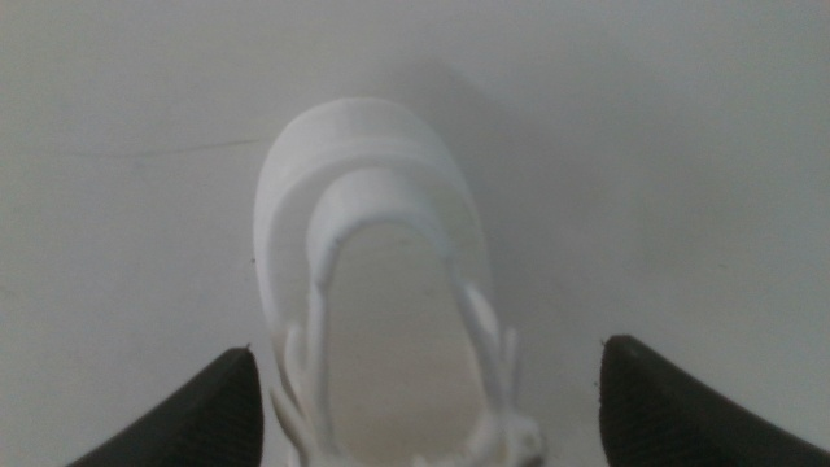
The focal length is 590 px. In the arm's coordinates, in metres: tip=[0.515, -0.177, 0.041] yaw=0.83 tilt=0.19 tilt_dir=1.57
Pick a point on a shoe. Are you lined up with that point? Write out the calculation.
Shoe: pixel (378, 261)
Where the gripper would land: (431, 355)
Gap right in the image ≈ -0.010 m
Gap up in the image ≈ 0.020 m
Image right, in the arm's axes = (cos(yaw), sin(yaw)) = (cos(0.83), sin(0.83)) = (0.675, 0.738)
Image up, in the arm's axes = (-sin(yaw), cos(yaw)) = (-0.738, 0.675)
Move = gap right × image right + gap up × image up = -0.010 × (0.675, 0.738) + 0.020 × (-0.738, 0.675) = (-0.022, 0.006) m
New position = tip + move = (0.515, -0.177) + (-0.022, 0.006) = (0.493, -0.171) m
Length of the move = √((-0.022)² + 0.006²) = 0.023 m
Lined up (within 0.02 m)? 0.023 ≥ 0.02, so no
